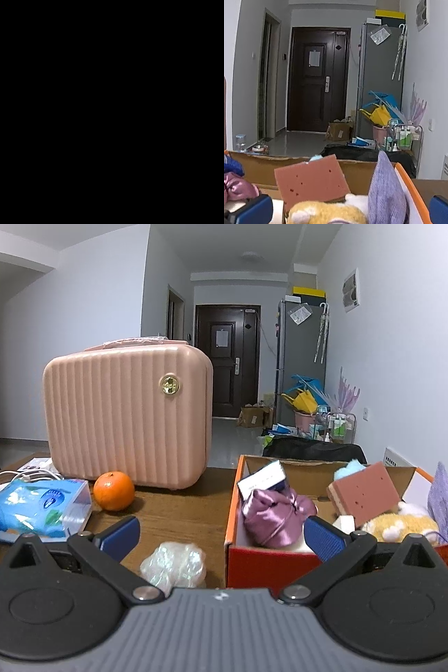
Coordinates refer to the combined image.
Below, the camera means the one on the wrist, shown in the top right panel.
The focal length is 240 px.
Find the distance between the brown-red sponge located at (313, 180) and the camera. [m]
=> 0.34m.
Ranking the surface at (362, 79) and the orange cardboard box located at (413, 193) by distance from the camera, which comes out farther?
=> The surface at (362, 79), it's more distant.
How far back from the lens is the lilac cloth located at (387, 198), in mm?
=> Roughly 253mm from the viewpoint.
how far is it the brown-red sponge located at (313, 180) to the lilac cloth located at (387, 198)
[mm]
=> roughly 128mm
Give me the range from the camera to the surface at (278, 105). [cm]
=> I'd estimate 426cm.
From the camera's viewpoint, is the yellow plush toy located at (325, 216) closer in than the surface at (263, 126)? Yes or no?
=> yes
